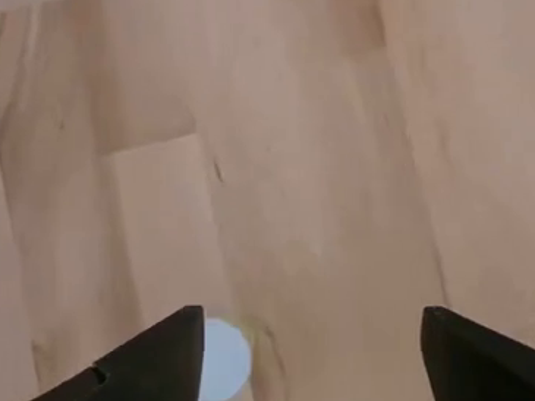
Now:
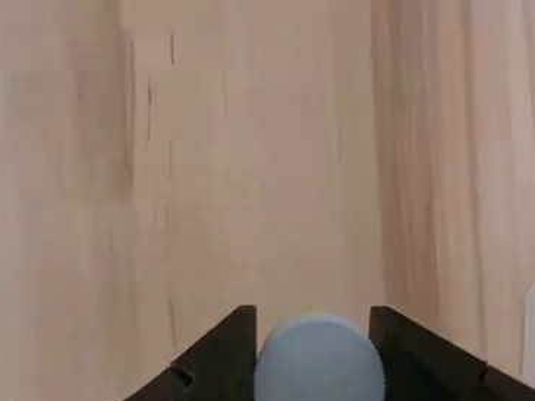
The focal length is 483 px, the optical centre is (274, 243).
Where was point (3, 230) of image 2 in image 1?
[287, 82]
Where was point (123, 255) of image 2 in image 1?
[393, 88]
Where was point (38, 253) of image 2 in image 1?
[320, 97]
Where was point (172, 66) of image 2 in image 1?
out of view
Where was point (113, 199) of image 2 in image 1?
[375, 40]
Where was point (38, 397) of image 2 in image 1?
[341, 225]
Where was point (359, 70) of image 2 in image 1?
out of view
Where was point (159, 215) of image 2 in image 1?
[418, 47]
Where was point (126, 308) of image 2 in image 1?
[404, 135]
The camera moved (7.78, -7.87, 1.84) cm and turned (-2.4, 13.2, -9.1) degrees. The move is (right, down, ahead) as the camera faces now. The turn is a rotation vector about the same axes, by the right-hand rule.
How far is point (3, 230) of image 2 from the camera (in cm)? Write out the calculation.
Same point in image 1: (287, 82)
Lens distortion: small
Corrected for the turn = (287, 82) rotated by (2.4, -13.2, 9.1) degrees = (202, 52)
Shift in x = 202 − 3 = 199 px
Pixels from centre = 202 − 274 = -72 px
Depth = (focal length × move right − pixels from centre × move ahead) / shift = (483 × 7.78 − (-72) × 1.84) / 199 = (3757.74 − (-132.48)) / 199 = 3890.22 / 199 = 19.5 cm
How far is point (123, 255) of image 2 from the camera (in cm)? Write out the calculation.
Same point in image 1: (393, 88)
Lens distortion: small
Corrected for the turn = (393, 88) rotated by (2.4, -13.2, 9.1) degrees = (305, 83)
Shift in x = 305 − 123 = 182 px
Pixels from centre = 305 − 274 = 31 px
Depth = (focal length × move right − pixels from centre × move ahead) / shift = (483 × 7.78 − 31 × 1.84) / 182 = (3757.74 − 57.04) / 182 = 3700.7 / 182 = 20.3 cm
